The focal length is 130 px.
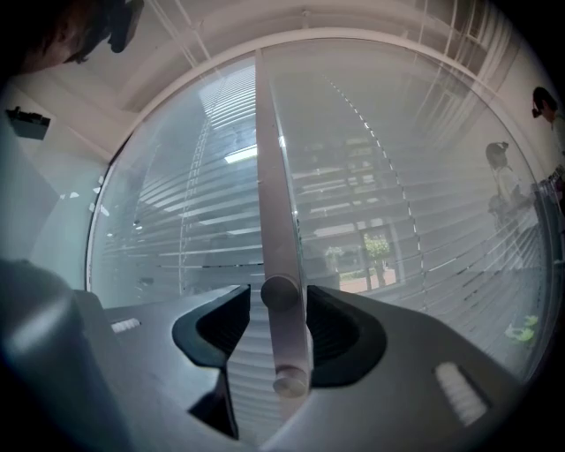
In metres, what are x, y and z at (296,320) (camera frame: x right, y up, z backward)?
(0.013, -0.079, -0.091)

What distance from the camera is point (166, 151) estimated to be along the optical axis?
0.29m

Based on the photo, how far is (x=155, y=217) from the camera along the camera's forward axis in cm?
22.5

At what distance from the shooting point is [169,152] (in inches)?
11.14

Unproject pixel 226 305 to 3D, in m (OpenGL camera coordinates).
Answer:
(-0.031, -0.049, -0.067)

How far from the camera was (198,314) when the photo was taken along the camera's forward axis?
0.159ft

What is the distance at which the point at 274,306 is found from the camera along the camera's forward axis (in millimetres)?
93

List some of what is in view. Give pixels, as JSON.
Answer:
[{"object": "person", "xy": [503, 181]}, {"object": "post", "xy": [272, 176]}]

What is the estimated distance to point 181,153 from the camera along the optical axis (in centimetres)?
26.0

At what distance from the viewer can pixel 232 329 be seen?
6.8 centimetres

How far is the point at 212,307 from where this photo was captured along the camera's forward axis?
57 millimetres
